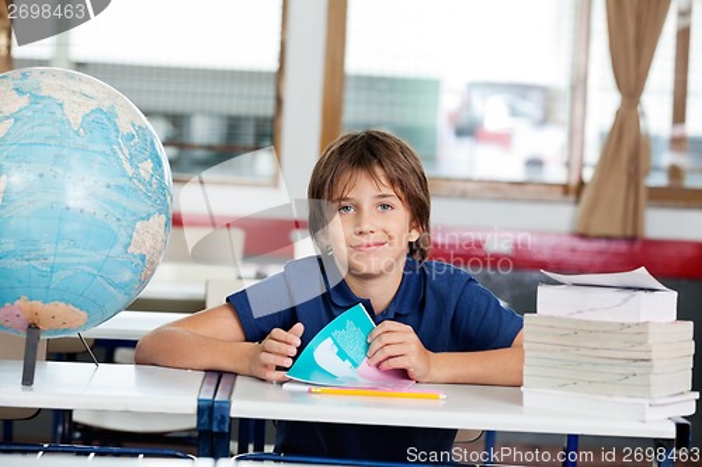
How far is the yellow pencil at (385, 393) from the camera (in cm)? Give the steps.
Edges: (307, 390), (444, 396)
Physical size parallel to the image plane: about 23.8 cm
Size in the image = sqrt((444 - 307)^2 + (396 - 390)^2) = 137 px
Focal length: about 1130 px
Depth = focal length * physical size / size in the image = 1130 * 23.8 / 137 = 196.3 cm
